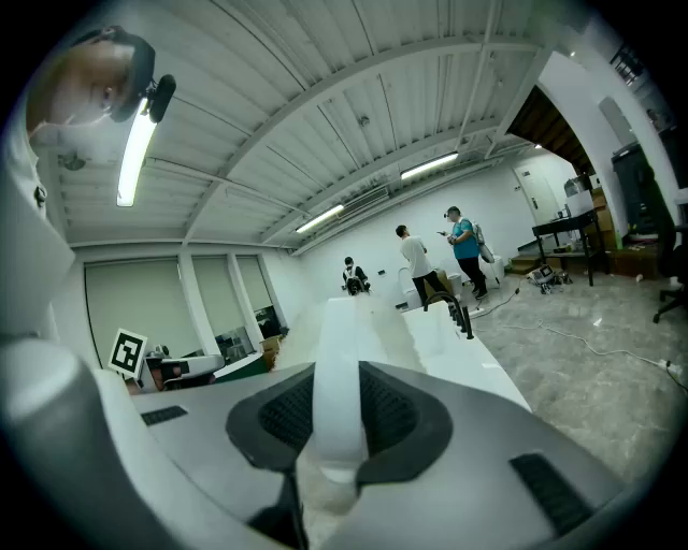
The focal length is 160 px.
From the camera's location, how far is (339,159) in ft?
7.379

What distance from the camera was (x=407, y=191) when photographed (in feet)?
11.859

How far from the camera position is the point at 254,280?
354.4 centimetres

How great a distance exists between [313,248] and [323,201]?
2251 millimetres

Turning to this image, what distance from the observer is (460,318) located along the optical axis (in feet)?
2.736

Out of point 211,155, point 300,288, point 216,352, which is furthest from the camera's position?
point 300,288

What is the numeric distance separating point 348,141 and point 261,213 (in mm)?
2004

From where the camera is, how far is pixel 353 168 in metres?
2.579

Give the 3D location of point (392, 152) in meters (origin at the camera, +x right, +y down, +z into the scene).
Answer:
(0.904, -2.370, 2.380)

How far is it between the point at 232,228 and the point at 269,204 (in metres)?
0.920

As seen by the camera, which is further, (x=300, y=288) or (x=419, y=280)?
(x=300, y=288)

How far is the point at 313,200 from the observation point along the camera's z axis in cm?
299.5

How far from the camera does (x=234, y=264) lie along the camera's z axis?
3022mm

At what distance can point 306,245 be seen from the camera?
4504 mm

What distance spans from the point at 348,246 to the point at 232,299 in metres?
3.286

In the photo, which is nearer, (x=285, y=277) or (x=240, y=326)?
(x=240, y=326)

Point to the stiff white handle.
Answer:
(338, 397)

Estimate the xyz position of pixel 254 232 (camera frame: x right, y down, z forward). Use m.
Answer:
(-2.001, -1.172, 3.345)
